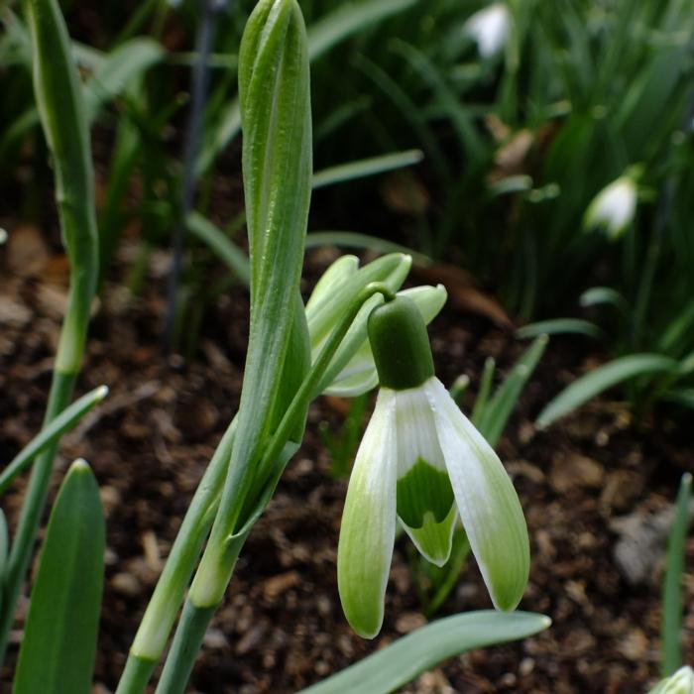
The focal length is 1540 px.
Compare the depth of the white outer petal near (369, 523) and the green grass blade near (674, 581); which is closer to the camera?
the white outer petal
Under 130 millimeters from the camera, the green leaf near (430, 649)? True or false?
false
What's the depth to the curved flower stem near (175, 572)?
roughly 152 millimeters
